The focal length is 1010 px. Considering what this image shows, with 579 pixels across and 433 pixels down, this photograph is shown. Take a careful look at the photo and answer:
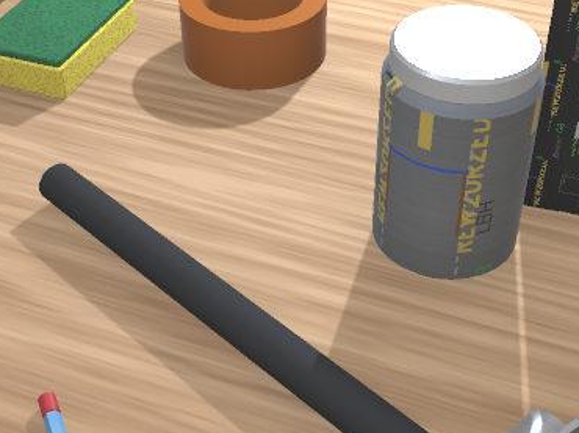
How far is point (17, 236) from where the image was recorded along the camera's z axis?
609mm

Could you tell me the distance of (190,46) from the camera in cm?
73.5

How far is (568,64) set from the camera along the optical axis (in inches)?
21.99

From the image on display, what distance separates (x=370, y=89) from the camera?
73.0 cm

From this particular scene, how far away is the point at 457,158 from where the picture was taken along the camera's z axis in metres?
0.515

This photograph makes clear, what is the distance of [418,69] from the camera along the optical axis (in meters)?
0.499
